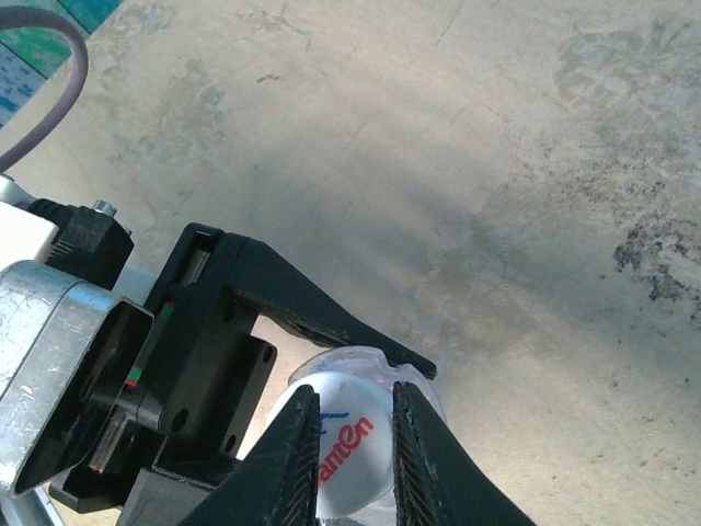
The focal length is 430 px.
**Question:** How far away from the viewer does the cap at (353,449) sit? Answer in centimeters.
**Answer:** approximately 10.3 centimeters

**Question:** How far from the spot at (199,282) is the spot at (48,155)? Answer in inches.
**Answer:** approximately 16.3 inches

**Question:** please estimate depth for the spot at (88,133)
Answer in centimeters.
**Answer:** approximately 44.2 centimeters

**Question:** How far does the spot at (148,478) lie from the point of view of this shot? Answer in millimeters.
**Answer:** approximately 126 millimeters

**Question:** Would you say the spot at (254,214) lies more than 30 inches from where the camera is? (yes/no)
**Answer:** no

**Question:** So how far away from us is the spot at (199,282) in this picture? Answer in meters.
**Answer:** approximately 0.151 meters

